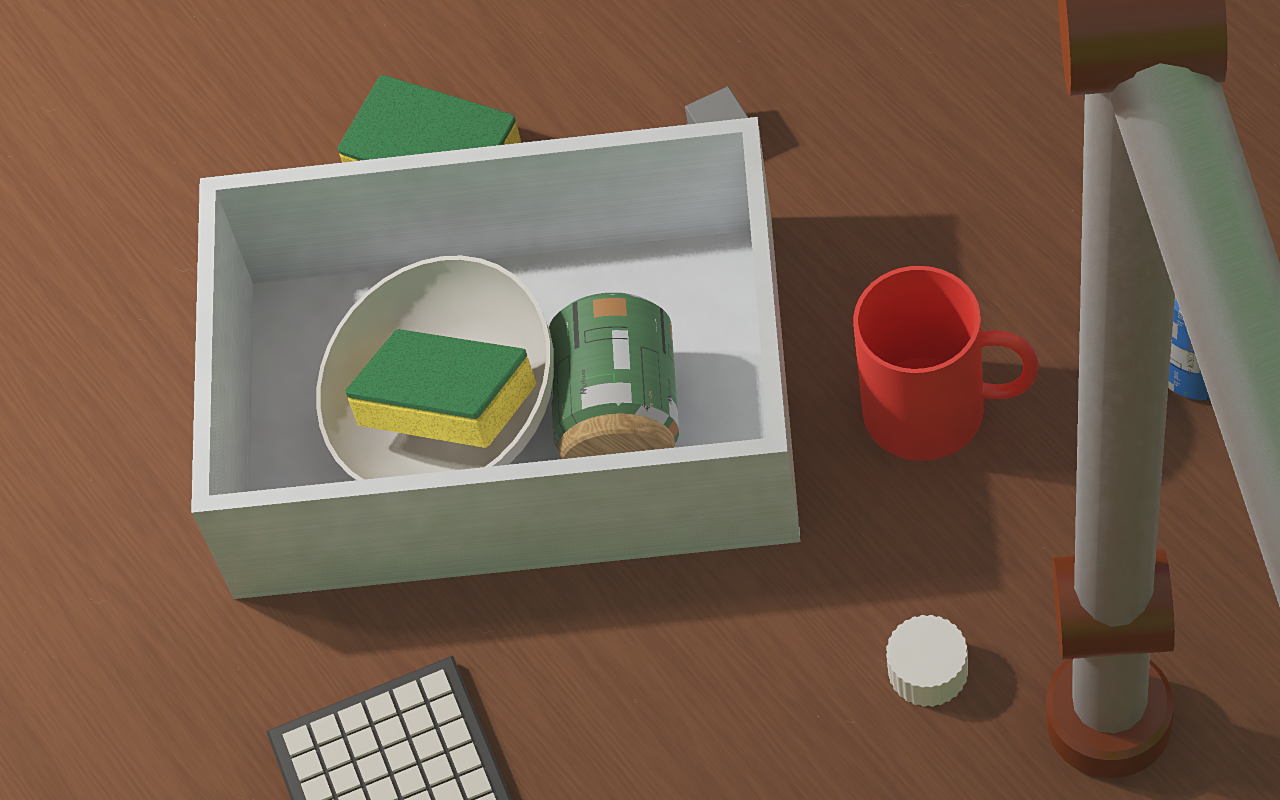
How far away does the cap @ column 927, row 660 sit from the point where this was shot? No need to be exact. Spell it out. One hundred ninety-eight centimetres.
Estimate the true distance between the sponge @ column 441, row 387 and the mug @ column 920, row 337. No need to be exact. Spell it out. Thirty-two centimetres.
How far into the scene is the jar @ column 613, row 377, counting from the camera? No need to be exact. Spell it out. Two hundred four centimetres.
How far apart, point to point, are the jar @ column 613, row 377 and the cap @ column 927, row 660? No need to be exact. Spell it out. Twenty-eight centimetres.
